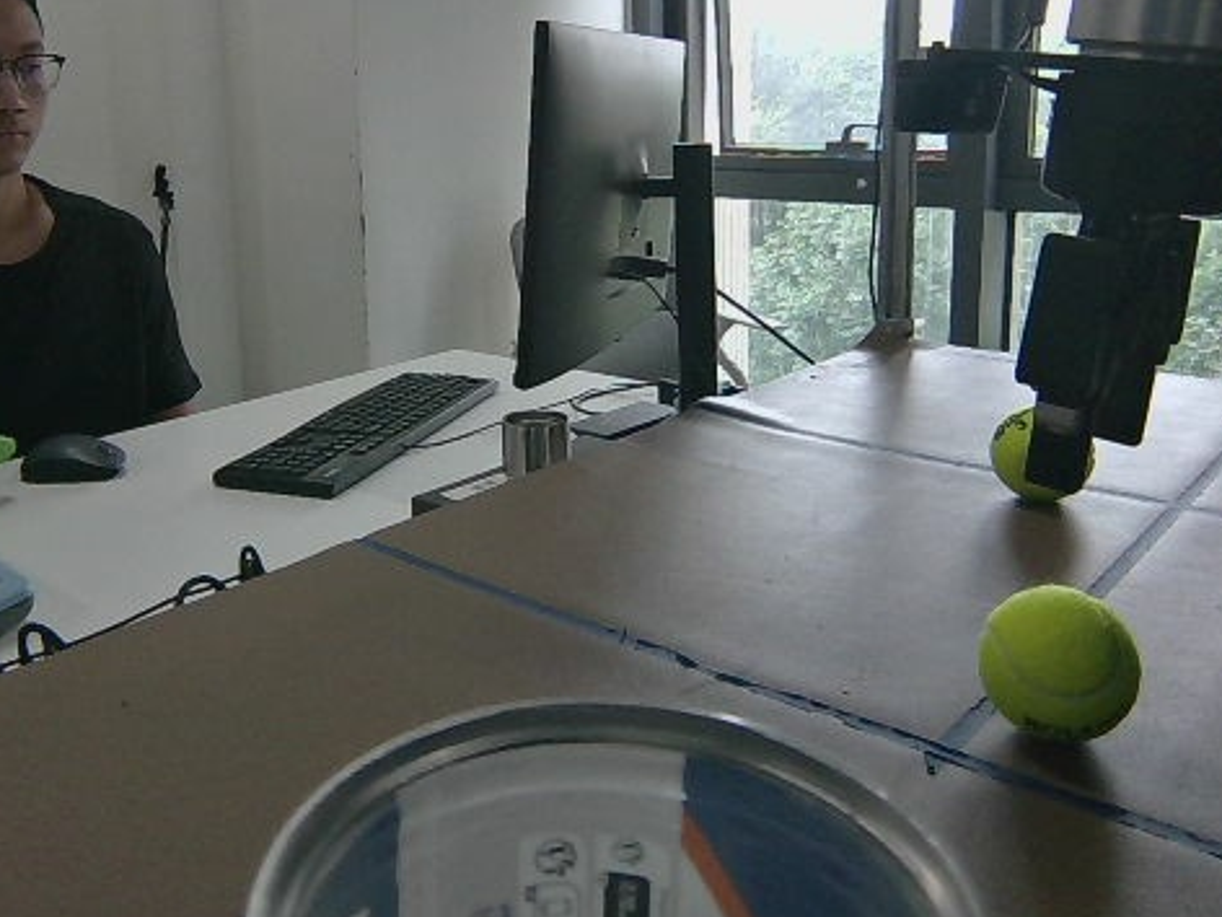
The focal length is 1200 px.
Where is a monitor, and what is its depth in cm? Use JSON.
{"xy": [599, 239], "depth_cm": 117.4}
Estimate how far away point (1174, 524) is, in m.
0.795
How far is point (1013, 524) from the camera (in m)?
0.801
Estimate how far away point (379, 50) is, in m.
2.458
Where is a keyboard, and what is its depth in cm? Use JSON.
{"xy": [368, 431], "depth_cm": 136.1}
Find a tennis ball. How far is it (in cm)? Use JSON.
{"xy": [1060, 654], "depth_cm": 51.8}
